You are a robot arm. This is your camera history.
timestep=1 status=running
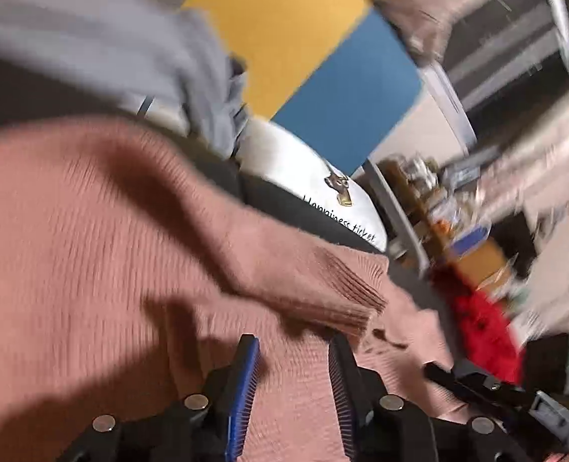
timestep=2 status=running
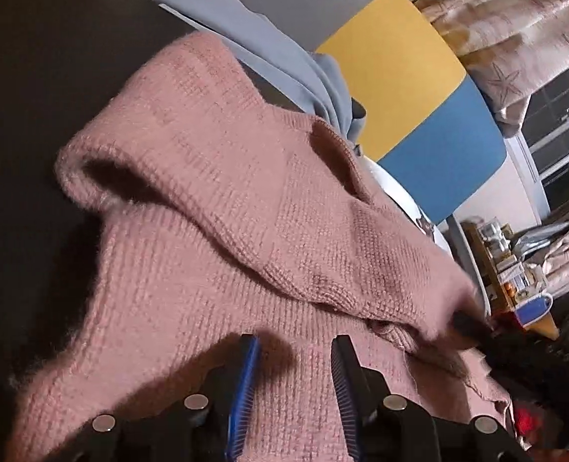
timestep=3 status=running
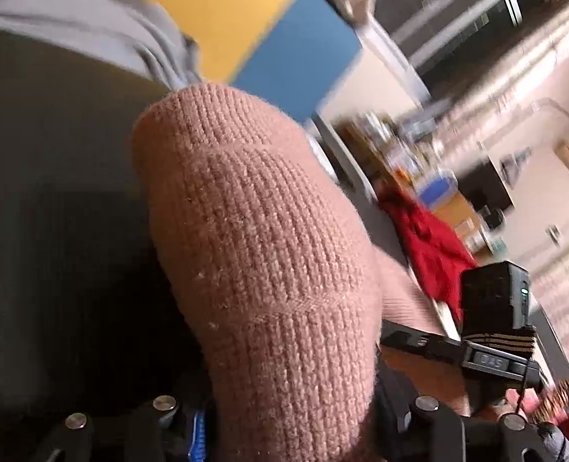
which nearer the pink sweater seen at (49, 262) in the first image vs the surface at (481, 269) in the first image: pink sweater seen at (49, 262) in the first image
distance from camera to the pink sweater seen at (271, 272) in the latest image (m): 0.078
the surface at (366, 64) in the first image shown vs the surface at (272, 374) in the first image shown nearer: surface at (272, 374) in the first image shown
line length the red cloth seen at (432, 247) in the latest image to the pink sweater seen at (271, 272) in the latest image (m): 0.733
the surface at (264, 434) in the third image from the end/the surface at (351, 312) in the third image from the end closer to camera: surface at (264, 434) in the third image from the end
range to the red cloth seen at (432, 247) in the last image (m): 0.709
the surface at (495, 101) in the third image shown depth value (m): 1.416
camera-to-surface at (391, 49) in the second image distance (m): 0.742
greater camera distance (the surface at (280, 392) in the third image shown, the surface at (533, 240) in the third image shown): surface at (533, 240) in the third image shown
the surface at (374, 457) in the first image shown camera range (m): 0.059
